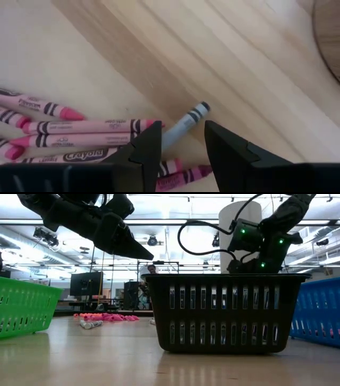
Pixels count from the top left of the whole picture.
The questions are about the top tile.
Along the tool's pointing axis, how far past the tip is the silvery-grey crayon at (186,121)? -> 1.1 centimeters.
